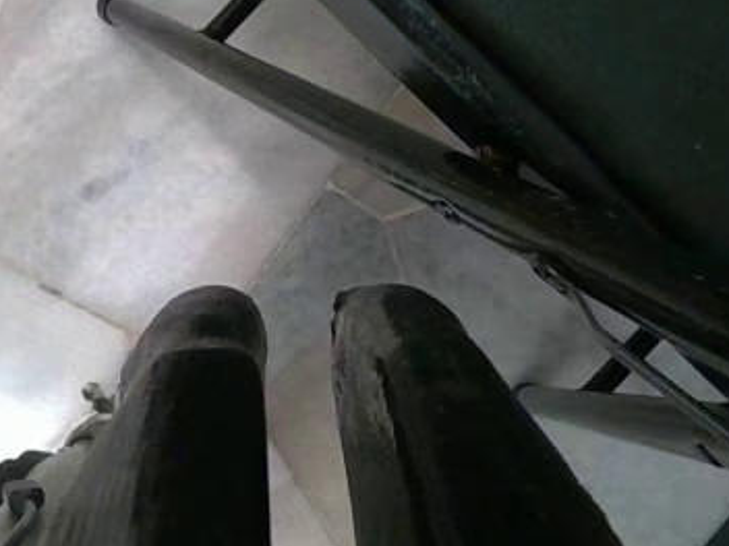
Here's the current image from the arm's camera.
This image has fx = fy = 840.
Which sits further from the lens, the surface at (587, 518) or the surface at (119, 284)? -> the surface at (119, 284)
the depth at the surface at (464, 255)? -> about 668 millimeters
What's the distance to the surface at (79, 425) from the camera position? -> about 624 millimeters
